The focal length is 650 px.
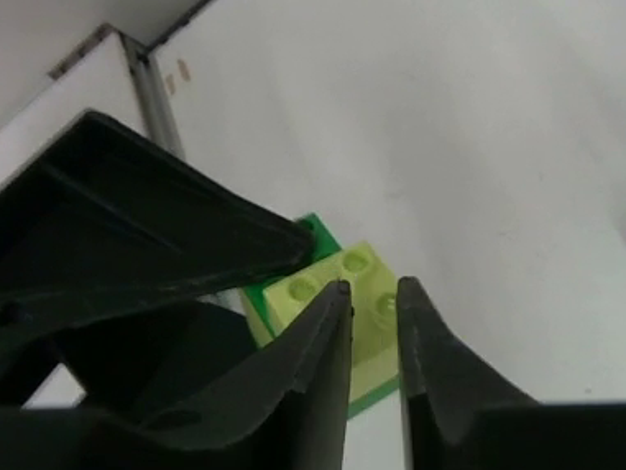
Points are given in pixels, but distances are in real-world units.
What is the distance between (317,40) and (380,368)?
0.425m

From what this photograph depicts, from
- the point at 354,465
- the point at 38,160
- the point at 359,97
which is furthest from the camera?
the point at 359,97

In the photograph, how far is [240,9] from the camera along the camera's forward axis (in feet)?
1.971

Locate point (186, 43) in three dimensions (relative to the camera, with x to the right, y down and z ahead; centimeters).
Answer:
(-11.9, -18.4, 63.3)

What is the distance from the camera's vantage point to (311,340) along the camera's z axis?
105 mm

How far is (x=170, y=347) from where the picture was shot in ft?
0.871

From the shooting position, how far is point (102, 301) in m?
0.184

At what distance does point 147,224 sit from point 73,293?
29mm

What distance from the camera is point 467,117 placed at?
440 mm

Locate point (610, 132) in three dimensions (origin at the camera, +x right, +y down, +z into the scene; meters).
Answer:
(0.184, -0.064, 0.380)

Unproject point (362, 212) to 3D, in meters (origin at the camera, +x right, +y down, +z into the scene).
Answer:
(0.037, -0.016, 0.473)

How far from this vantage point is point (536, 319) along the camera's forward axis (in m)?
0.383

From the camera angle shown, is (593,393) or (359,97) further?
(359,97)

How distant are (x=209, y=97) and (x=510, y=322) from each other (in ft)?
1.133

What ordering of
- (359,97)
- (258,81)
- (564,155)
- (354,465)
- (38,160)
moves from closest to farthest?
(38,160) → (564,155) → (354,465) → (359,97) → (258,81)

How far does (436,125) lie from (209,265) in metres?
0.300

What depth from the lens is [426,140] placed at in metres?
0.455

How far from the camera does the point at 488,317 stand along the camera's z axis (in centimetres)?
40.1

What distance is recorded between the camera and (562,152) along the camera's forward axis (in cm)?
39.5

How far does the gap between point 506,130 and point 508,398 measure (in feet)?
1.214

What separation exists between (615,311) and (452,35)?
9.03 inches

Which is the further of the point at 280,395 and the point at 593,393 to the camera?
the point at 593,393

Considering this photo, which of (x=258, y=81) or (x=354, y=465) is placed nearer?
(x=354, y=465)
